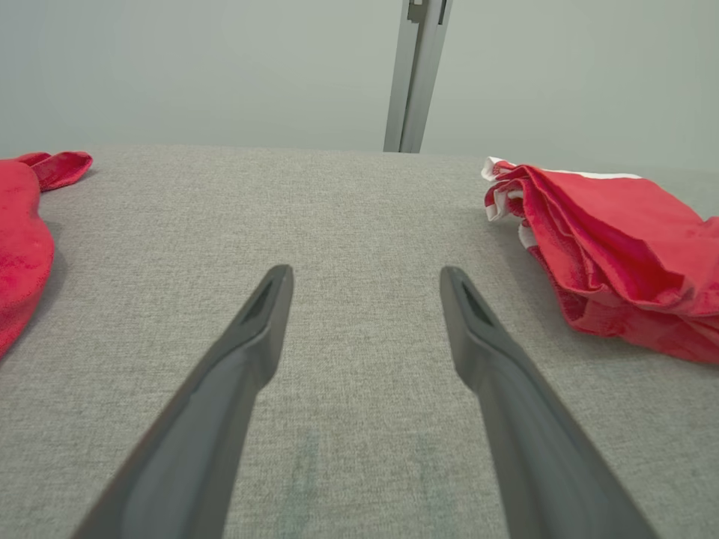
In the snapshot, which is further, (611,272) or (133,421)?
(611,272)

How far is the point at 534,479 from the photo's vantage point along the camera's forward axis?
2.25 inches

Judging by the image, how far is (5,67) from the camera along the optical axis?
50.7cm

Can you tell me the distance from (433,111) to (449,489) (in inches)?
25.65

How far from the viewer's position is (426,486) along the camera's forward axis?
0.484ft

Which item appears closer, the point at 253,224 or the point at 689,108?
the point at 253,224

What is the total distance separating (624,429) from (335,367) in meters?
0.14

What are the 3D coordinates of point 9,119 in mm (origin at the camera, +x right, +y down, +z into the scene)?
(-572, -245, 555)

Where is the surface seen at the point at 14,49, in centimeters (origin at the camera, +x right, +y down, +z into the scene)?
(-51.2, -32.6, 49.5)

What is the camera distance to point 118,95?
0.56m

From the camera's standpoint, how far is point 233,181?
0.30 meters

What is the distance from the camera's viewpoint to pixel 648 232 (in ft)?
0.63

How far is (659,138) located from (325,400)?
959mm

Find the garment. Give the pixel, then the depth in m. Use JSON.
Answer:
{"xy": [654, 263], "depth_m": 0.167}

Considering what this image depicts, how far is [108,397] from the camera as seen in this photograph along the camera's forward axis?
0.519ft

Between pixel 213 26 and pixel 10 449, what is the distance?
58.9cm

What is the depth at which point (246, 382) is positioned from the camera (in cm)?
7.4

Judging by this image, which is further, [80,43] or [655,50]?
[655,50]
